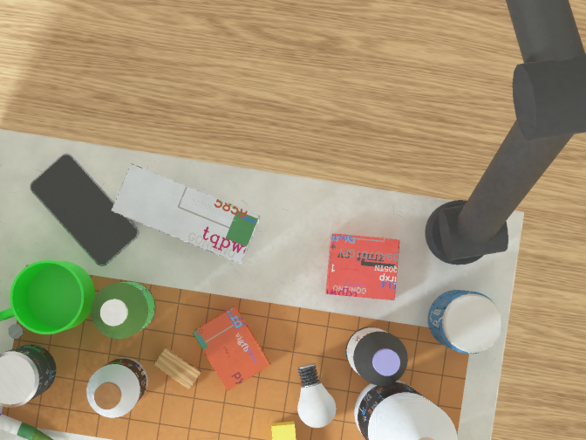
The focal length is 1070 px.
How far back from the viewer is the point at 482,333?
1.291 meters

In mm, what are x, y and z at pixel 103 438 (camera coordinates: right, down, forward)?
(-244, 281, 1372)

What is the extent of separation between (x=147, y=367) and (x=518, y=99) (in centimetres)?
68.2

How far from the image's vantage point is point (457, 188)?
203.9 cm

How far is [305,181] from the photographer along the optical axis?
1398 mm

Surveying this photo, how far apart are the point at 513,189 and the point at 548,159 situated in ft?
0.314

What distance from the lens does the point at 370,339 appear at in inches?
49.87

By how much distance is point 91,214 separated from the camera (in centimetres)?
137.6

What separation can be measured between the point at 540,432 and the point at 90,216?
3.453ft

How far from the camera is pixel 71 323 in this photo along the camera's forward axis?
4.199ft

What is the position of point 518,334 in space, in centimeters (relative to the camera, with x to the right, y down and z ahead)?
(42.4, 21.6, 203.1)

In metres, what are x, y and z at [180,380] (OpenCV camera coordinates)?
(-0.143, 0.204, 1.361)

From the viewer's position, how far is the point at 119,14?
202.7cm

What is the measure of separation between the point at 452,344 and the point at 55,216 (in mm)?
527

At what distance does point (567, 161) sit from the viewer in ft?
6.725

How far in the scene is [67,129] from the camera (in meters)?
2.013

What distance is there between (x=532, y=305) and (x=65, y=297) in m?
0.997
